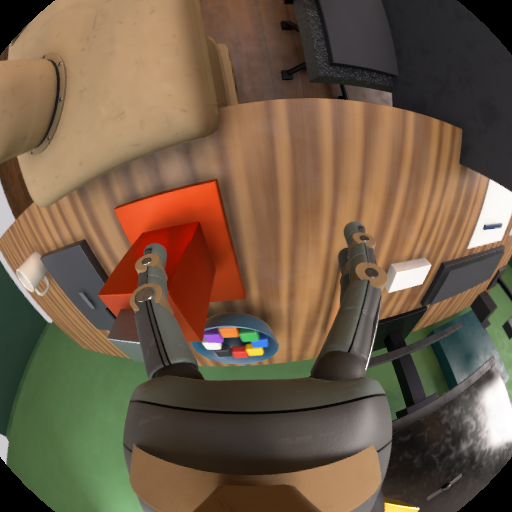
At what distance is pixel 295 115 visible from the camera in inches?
7.55

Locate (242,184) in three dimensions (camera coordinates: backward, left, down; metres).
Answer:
(-0.248, 0.018, -0.095)

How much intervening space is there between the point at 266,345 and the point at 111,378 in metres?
1.03

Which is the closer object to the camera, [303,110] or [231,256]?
[303,110]

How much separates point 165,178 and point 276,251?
20.3cm

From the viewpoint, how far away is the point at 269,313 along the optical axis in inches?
16.41

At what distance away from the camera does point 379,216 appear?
0.901 feet

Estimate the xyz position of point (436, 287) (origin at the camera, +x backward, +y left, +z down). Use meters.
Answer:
(-0.374, -0.498, 0.087)

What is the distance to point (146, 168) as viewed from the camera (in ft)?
0.74

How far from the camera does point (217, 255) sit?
0.967 feet

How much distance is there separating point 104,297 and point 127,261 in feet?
0.18

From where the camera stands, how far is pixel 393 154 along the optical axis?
0.21 m

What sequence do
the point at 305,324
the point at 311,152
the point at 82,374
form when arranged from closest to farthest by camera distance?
1. the point at 311,152
2. the point at 305,324
3. the point at 82,374

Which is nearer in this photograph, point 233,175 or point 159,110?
point 159,110

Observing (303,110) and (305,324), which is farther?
(305,324)

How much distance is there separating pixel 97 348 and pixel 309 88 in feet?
5.25

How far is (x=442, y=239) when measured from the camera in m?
0.30

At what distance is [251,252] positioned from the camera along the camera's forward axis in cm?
31.6

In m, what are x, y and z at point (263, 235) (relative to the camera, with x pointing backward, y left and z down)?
(-0.297, -0.011, -0.031)

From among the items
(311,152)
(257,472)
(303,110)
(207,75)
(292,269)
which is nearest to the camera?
(257,472)

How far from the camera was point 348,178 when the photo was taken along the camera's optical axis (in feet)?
0.79

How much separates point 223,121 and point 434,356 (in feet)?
3.91

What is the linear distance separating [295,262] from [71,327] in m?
0.94
